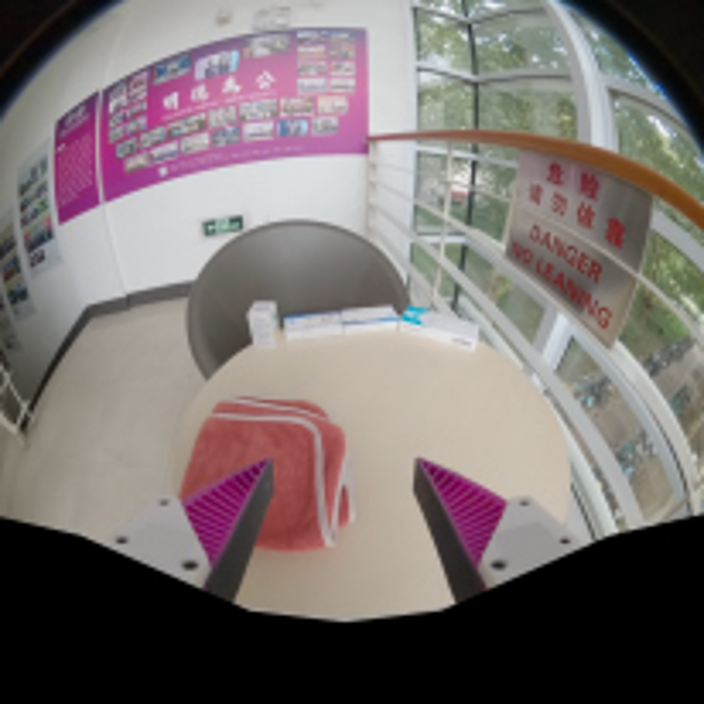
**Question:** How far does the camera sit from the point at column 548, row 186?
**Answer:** The point at column 548, row 186 sits about 0.46 m away.

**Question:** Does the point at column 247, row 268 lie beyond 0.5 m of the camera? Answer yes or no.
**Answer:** yes

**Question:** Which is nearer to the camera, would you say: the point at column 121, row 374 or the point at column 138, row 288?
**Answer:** The point at column 121, row 374 is nearer the lens.

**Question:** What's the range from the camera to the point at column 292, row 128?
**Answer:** Looks like 1.66 m.

